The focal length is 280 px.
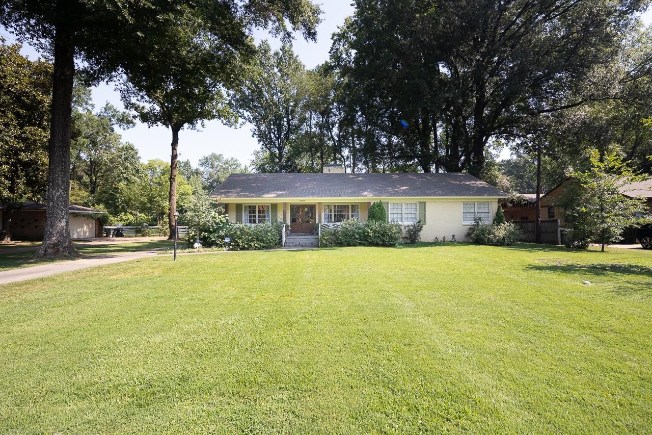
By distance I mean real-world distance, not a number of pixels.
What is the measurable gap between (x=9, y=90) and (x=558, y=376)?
2372 cm

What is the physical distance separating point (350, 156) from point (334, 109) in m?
5.64

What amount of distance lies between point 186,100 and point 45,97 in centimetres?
843

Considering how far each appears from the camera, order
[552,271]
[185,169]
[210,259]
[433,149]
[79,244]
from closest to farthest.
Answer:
[552,271]
[210,259]
[79,244]
[433,149]
[185,169]

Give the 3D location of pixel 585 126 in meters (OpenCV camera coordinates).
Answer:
(16.89, -5.91, 18.52)

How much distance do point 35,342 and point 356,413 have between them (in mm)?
4278

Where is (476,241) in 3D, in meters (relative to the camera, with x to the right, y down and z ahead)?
(8.94, 1.42, 16.86)

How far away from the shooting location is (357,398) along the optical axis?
8.26 ft

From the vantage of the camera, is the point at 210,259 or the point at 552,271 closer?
the point at 552,271

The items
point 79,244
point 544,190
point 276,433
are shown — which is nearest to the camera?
point 276,433

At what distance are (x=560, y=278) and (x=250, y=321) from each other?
24.2 ft

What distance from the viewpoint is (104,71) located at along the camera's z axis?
1388 cm

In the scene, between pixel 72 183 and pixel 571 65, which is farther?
pixel 72 183

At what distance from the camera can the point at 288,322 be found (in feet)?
14.0

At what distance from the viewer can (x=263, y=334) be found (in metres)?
3.86

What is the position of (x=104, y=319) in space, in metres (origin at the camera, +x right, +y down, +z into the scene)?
(-3.52, 1.62, 4.52)

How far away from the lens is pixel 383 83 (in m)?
21.4

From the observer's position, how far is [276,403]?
8.04 feet

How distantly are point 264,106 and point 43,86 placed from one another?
1566 centimetres

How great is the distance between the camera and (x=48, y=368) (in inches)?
120

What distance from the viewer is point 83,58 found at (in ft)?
44.0

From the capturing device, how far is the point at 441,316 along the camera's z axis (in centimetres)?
443

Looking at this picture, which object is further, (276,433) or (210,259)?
(210,259)
